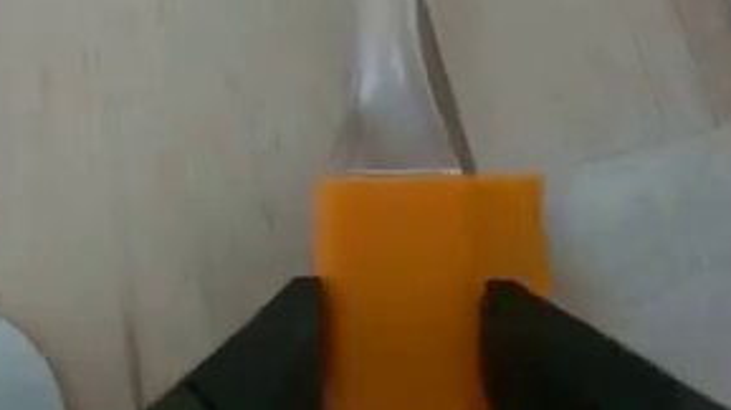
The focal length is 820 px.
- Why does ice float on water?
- Ice is less dense than liquid water.
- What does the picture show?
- A blurry close-up shows dark gripper fingers around a flat orange piece attached to a translucent shaft, above a pale wooden surface.
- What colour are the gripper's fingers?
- Black
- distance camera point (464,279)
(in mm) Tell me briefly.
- It's roughly 98 mm from the lens.
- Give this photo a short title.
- Orange tool between gripper fingers
